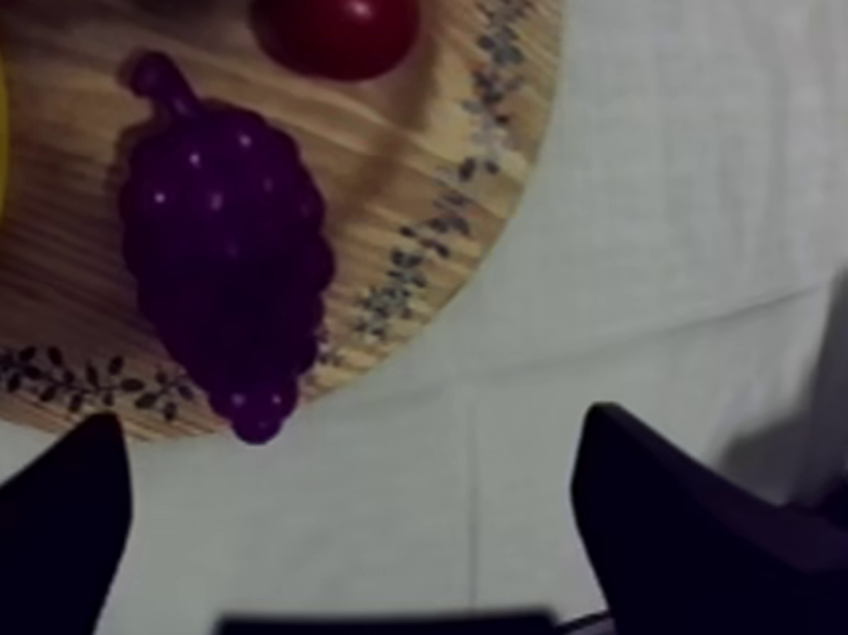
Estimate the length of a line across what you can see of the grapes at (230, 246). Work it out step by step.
True span: about 6.7 cm
Opposite edges: (122, 256), (324, 239)
Apparent span = sqrt((324 - 122)^2 + (256 - 239)^2) = 203 px
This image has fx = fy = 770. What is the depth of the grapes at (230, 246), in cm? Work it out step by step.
Depth = focal length * true span / apparent span = 770 * 6.7 / 203 = 25.4 cm
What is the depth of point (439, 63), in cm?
28.0
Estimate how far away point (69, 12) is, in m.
0.253
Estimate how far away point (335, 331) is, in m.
0.294
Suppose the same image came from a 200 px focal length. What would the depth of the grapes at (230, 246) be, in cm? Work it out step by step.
Depth = focal length * true span / apparent span = 200 * 6.7 / 203 = 6.6 cm
